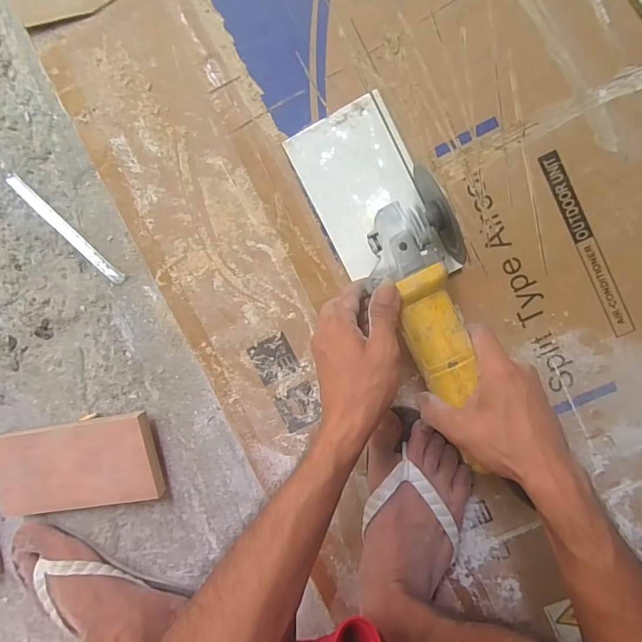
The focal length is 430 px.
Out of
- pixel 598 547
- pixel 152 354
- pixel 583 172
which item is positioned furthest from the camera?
pixel 152 354

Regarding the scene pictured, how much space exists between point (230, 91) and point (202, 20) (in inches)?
2.96

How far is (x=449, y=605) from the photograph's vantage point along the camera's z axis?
494mm

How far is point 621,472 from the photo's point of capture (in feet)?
1.507

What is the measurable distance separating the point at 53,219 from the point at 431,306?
0.441 metres

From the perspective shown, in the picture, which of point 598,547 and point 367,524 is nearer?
point 598,547

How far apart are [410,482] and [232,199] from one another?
353mm

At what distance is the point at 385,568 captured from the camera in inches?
16.51

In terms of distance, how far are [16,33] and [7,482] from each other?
52.1 centimetres

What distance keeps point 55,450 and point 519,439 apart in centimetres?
49.1

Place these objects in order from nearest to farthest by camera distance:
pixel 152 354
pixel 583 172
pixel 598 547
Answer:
pixel 598 547 < pixel 583 172 < pixel 152 354

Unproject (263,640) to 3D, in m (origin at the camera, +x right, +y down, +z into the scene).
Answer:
(-0.039, 0.216, 0.290)

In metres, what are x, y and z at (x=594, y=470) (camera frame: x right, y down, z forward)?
(0.294, 0.160, 0.461)

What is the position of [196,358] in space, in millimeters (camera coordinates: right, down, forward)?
(-144, 44, 497)

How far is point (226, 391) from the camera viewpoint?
493mm

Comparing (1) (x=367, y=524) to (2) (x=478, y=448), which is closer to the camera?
(2) (x=478, y=448)

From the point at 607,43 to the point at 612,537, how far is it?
440mm

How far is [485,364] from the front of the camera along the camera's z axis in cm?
36.7

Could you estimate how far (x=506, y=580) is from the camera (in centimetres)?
48.9

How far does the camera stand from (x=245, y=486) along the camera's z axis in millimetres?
521

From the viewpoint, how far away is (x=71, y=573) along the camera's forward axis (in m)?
0.483

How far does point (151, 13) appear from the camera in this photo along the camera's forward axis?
451mm
